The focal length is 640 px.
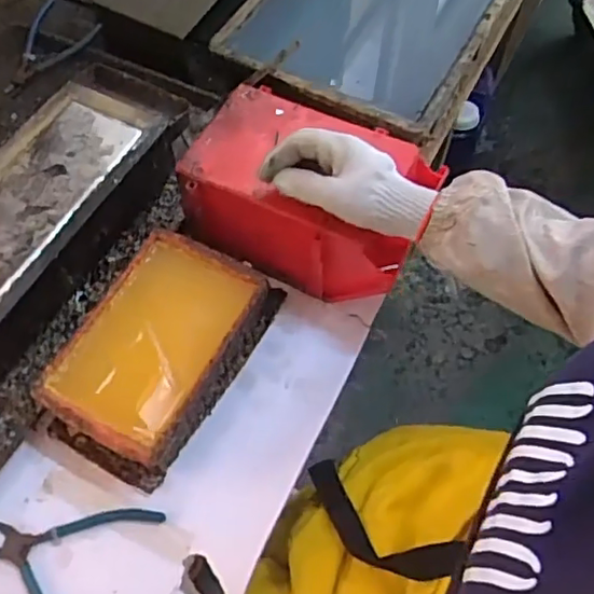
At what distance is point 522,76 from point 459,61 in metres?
1.191

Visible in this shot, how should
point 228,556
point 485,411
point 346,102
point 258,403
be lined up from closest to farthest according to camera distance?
point 228,556 < point 258,403 < point 346,102 < point 485,411

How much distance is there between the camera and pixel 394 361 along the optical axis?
1481mm

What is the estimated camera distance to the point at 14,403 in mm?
619

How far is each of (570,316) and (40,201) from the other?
0.493 m

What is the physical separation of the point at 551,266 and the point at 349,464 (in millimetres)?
269

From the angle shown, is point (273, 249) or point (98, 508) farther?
point (273, 249)

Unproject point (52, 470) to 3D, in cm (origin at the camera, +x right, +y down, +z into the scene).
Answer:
(-22.3, 15.7, 59.5)

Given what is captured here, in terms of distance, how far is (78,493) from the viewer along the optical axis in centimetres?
58.3

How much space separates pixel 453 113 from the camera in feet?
2.687

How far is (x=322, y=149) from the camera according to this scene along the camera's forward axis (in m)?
0.539

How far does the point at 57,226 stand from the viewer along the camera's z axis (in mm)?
621

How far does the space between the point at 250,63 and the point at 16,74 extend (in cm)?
31.3

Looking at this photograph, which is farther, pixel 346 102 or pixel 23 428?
pixel 346 102

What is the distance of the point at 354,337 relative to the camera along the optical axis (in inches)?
25.65

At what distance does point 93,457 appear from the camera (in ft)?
1.949

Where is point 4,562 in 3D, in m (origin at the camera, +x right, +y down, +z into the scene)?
(-0.247, 0.223, 0.556)

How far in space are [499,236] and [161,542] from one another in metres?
0.379

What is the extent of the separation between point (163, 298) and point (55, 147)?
0.213 meters

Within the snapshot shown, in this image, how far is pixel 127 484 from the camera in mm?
583

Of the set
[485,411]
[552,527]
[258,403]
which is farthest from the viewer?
[485,411]

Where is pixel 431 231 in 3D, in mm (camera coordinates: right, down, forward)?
(110, -54, 527)
